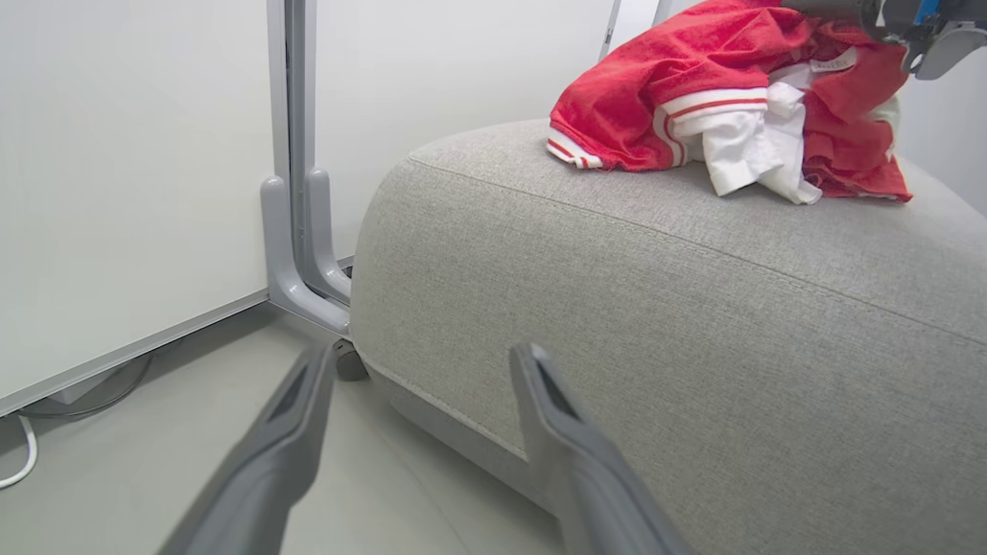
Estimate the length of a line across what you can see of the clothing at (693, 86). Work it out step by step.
True size ≈ 22.2 cm
Edges: (582, 75), (895, 108)
Size in pixels = √((895 − 582)² + (108 − 75)²) = 315 px
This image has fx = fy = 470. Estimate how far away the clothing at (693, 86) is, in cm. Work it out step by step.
Distance = focal length × true size ÷ size in pixels = 470 × 22.2 ÷ 315 = 33.1 cm
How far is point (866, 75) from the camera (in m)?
0.29
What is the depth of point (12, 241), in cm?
41.3
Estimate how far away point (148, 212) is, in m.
0.51
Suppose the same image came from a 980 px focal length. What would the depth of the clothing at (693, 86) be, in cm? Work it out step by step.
Distance = focal length × true size ÷ size in pixels = 980 × 22.2 ÷ 315 = 69.1 cm
